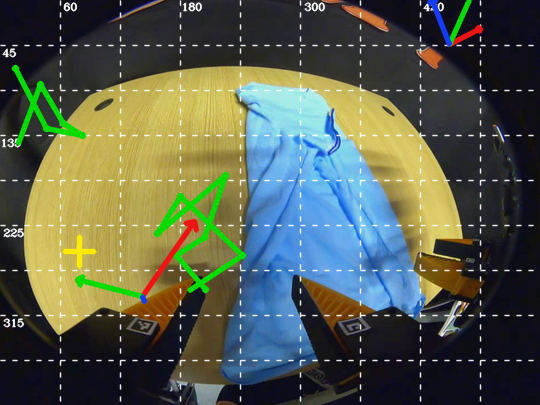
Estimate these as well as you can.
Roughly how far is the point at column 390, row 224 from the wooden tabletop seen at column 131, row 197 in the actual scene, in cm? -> roughly 37.7 centimeters
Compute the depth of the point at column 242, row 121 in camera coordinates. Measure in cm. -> roughly 27.9 centimeters
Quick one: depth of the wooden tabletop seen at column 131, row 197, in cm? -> roughly 18.7 centimeters
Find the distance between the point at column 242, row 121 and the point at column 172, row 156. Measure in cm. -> roughly 13.6 centimeters
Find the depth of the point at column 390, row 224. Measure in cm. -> roughly 23.4 centimeters
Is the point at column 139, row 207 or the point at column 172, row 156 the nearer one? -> the point at column 139, row 207
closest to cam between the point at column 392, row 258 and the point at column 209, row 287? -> the point at column 209, row 287
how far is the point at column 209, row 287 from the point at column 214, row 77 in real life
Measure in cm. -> roughly 52.7 centimeters
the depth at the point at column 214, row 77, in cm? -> roughly 35.3 centimeters
